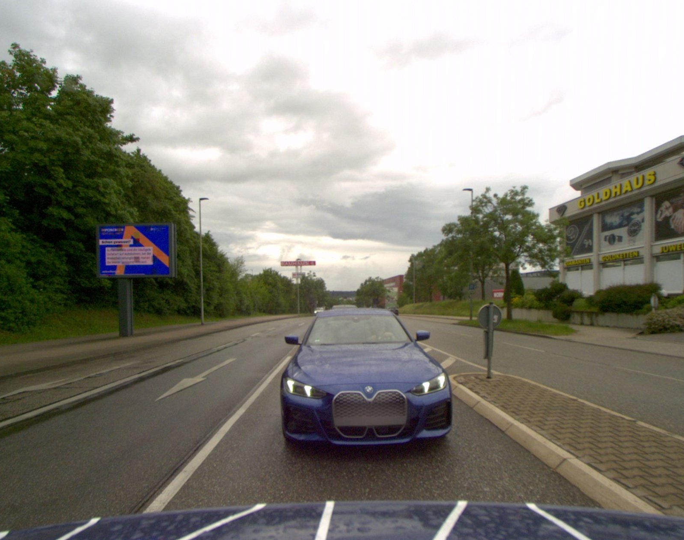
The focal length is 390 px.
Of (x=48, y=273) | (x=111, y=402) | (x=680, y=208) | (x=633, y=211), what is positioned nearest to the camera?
(x=111, y=402)

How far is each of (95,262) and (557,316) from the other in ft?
105

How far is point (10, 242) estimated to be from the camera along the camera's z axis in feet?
57.1

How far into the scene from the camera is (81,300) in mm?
25861

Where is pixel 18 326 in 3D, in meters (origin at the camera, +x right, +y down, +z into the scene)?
(-15.54, 2.76, 18.12)

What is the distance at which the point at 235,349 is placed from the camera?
49.0ft

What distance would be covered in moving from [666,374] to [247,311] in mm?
55346

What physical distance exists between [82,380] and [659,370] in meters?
14.0

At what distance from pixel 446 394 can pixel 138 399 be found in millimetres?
5974

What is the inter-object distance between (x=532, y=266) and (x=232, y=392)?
2036 centimetres

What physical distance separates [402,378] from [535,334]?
17702 millimetres

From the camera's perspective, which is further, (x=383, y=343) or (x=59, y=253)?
(x=59, y=253)

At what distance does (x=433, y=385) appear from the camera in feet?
13.0

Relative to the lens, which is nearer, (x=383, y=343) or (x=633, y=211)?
(x=383, y=343)

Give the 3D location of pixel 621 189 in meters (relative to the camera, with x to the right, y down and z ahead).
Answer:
(21.10, -5.89, 30.98)

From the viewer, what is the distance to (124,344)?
16.5m

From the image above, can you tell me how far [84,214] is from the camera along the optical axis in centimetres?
2207

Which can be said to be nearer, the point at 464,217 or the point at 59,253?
the point at 59,253

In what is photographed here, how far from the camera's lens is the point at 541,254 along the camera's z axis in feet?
90.3

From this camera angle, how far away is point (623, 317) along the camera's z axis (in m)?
23.5

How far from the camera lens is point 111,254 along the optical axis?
64.1 ft

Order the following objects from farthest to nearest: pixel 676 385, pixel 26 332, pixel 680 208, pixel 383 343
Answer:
pixel 680 208 → pixel 26 332 → pixel 676 385 → pixel 383 343

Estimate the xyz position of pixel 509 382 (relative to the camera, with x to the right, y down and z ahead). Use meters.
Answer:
(3.38, 2.30, 7.86)
